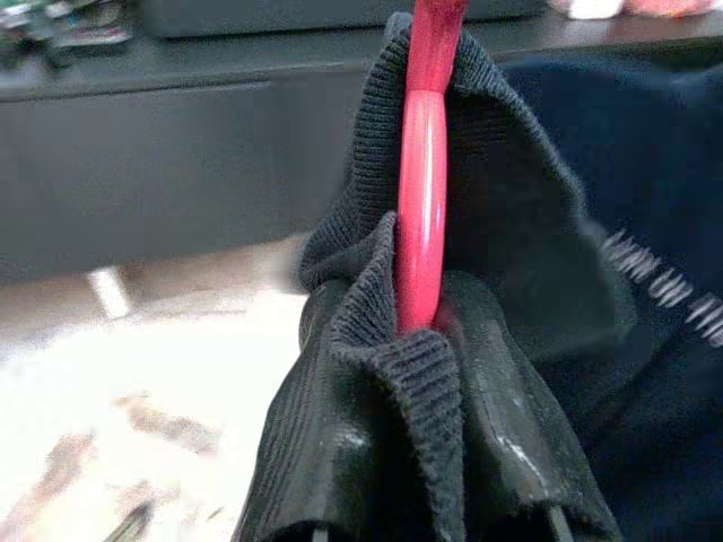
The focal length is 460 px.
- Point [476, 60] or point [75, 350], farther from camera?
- point [75, 350]
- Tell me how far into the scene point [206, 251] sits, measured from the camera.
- 85.9 cm
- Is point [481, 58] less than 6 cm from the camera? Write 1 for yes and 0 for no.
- 0
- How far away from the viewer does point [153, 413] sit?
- 85.6 cm
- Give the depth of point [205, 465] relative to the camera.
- 79.1 cm
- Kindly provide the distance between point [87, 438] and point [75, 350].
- 21.5 cm
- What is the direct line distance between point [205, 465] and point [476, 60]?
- 85.9 cm
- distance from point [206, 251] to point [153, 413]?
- 32.2 cm
